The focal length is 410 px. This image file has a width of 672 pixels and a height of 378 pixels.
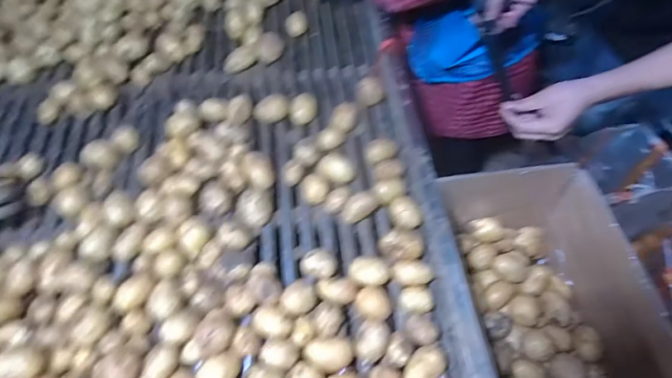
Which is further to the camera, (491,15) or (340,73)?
(340,73)

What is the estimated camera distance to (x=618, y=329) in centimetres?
59.5

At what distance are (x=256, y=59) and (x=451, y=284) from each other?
0.563m

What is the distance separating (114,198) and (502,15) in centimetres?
71.4

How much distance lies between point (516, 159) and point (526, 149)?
0.048m

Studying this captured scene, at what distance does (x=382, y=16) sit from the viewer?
815 mm

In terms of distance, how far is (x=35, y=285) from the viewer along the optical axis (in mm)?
554

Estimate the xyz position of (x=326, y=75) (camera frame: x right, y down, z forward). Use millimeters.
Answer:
(-20, -231, 826)

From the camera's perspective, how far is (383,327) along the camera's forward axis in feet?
1.705

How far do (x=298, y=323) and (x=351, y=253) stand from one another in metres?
0.133

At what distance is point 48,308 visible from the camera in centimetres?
53.9

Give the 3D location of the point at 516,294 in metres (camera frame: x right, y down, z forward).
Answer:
(0.306, 0.179, 0.691)

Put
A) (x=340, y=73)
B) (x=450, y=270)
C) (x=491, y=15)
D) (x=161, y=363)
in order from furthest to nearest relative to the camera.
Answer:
(x=340, y=73) > (x=491, y=15) > (x=450, y=270) > (x=161, y=363)

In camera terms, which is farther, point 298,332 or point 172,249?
point 172,249

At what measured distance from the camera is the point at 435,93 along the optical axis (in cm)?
102.0

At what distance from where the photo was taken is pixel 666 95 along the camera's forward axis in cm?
91.3

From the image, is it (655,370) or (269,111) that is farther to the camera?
(269,111)

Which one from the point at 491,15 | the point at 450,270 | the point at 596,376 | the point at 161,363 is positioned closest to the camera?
the point at 161,363

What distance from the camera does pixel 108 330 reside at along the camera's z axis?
52.8 cm

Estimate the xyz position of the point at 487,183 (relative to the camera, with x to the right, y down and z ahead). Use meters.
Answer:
(0.275, -0.010, 0.739)

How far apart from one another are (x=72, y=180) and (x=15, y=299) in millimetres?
186

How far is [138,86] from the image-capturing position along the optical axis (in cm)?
76.5

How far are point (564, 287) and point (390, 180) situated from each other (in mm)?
359
